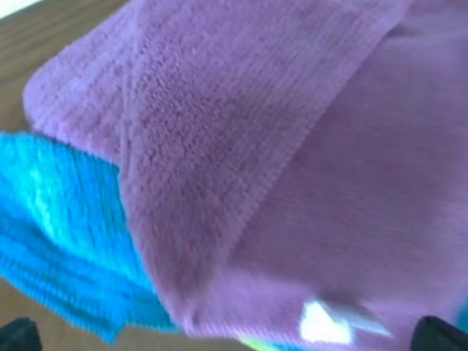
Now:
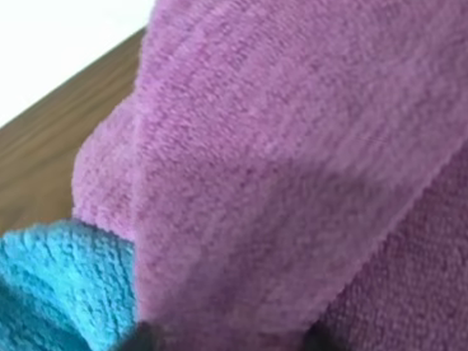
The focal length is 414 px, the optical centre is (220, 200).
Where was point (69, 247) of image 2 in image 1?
[34, 150]
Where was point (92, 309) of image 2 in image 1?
[50, 200]
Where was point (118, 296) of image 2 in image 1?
[73, 191]
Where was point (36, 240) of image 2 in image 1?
[5, 143]
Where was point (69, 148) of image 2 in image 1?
[11, 77]
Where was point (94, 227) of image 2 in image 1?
[54, 138]
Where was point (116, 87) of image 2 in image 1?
[60, 28]
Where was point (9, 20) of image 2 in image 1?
out of view
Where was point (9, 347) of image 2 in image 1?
out of view
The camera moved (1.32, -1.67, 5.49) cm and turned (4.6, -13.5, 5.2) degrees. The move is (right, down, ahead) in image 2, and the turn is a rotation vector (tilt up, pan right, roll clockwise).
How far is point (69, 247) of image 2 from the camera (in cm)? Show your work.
Match in image 1: (34, 150)
Lens distortion: small
Corrected for the turn = (34, 150) rotated by (-4.6, 13.5, -5.2) degrees = (140, 197)
Shift in x = 140 − 69 = 71 px
Pixels from centre = 140 − 220 = -80 px
Depth = (focal length × move right − pixels from centre × move ahead) / shift = (414 × 1.32 − (-80) × 5.49) / 71 = (546.48 − (-439.2)) / 71 = 985.68 / 71 = 13.9 cm
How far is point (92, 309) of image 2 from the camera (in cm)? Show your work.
Match in image 1: (50, 200)
Lens distortion: small
Corrected for the turn = (50, 200) rotated by (-4.6, 13.5, -5.2) degrees = (157, 243)
Shift in y = 243 − 309 = -66 px
Pixels from centre = 243 − 200 = 43 px
Depth = (focal length × move down − pixels from centre × move ahead) / shift = (414 × (-1.67) − 43 × 5.49) / (-66) = (-691.38 − 236.07) / (-66) = -927.45 / (-66) = 14.1 cm
